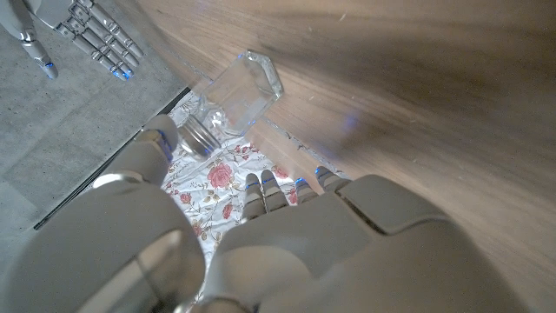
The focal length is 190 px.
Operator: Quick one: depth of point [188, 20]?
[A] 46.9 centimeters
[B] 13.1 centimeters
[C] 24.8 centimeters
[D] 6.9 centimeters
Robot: C
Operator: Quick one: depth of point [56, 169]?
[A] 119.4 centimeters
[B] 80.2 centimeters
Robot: B
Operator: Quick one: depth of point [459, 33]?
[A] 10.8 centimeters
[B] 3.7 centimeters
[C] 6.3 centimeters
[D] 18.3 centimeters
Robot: C
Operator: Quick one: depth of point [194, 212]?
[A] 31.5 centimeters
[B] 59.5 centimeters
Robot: B
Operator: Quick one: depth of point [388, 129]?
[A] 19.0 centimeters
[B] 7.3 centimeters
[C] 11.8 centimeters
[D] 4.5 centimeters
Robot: C
